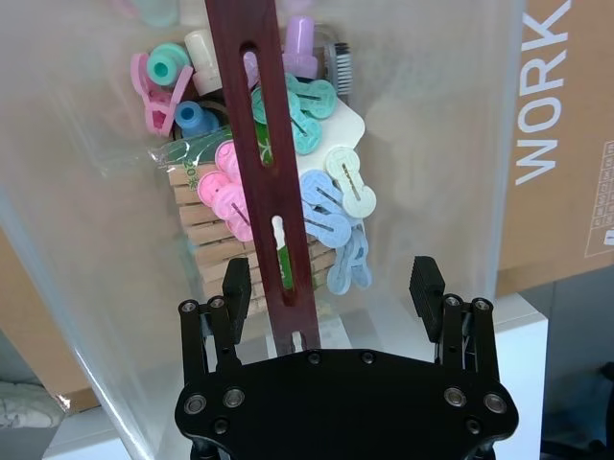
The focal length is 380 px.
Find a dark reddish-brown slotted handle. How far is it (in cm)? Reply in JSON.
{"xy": [244, 24], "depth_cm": 9.9}
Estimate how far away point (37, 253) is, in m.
0.14
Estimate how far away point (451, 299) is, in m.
0.15
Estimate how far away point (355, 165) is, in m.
0.27
